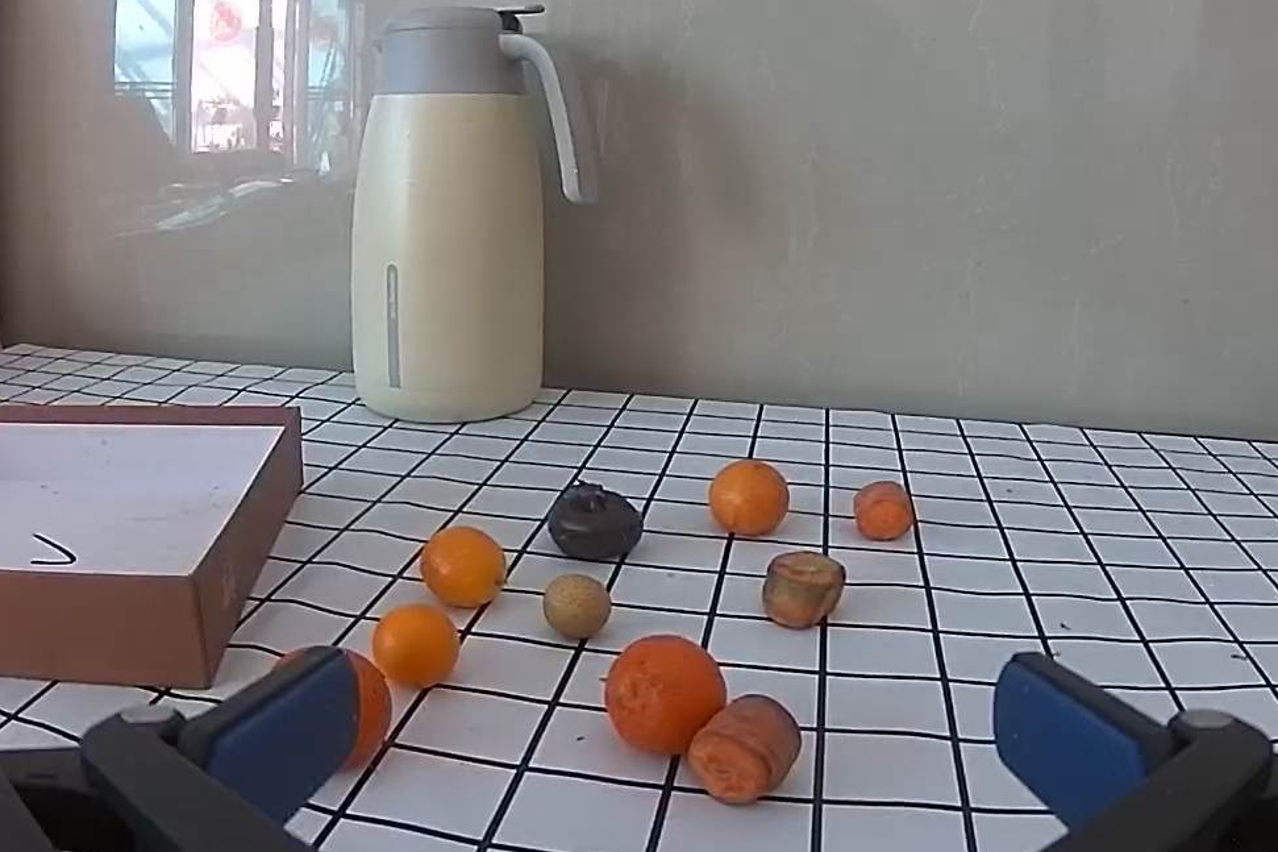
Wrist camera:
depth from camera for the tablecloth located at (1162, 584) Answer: 44.4 cm
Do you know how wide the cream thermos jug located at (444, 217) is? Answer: 13.0 cm
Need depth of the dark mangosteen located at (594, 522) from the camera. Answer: 45.2 cm
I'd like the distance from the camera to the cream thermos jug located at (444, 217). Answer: 60.3 cm
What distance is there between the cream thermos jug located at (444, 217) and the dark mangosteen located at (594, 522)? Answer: 25.8 cm
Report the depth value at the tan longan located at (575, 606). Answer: 37.7 cm
